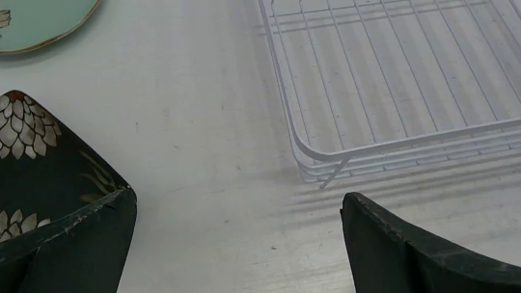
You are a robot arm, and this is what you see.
[request] Is the floral plate @ (7, 155) positioned to the left or right of the gripper in this frame?
[reply] Confirmed: left.
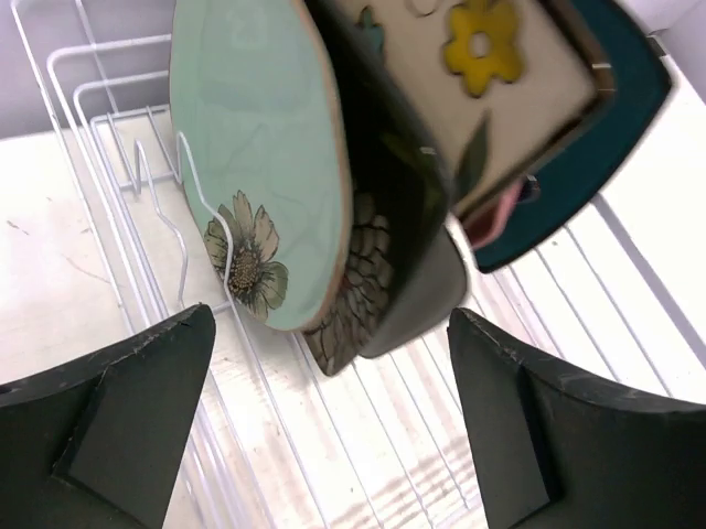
[request] Is the round pale green plate @ (254, 165) positioned to the left or right of the gripper in this frame?
[reply] Confirmed: left.
